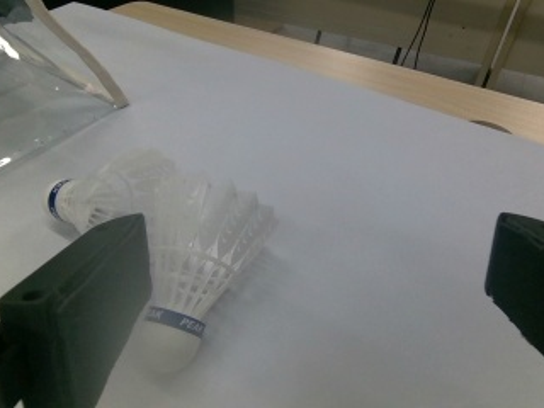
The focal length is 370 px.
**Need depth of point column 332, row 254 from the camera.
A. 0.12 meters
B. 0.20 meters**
B

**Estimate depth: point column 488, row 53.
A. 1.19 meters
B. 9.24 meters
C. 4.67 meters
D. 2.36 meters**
A

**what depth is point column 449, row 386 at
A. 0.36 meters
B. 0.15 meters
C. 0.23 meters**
B

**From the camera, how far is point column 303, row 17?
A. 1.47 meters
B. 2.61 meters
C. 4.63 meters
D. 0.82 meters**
A

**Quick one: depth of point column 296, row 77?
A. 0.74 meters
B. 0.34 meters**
B

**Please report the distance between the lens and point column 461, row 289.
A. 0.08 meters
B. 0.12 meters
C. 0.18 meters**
C

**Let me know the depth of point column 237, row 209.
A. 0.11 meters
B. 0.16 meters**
B

